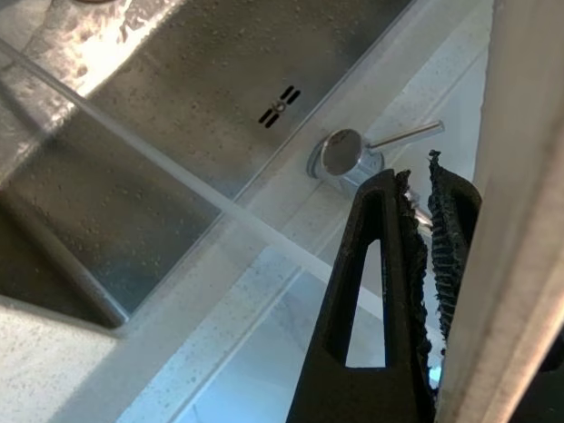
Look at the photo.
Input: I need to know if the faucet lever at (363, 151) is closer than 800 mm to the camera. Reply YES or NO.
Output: YES
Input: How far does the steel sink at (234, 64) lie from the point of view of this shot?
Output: approx. 598 mm
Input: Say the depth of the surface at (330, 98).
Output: approx. 570 mm
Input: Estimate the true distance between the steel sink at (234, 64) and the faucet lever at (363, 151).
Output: approx. 169 mm
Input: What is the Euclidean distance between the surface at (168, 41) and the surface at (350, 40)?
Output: approx. 185 mm
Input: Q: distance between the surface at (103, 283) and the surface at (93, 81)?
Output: approx. 202 mm
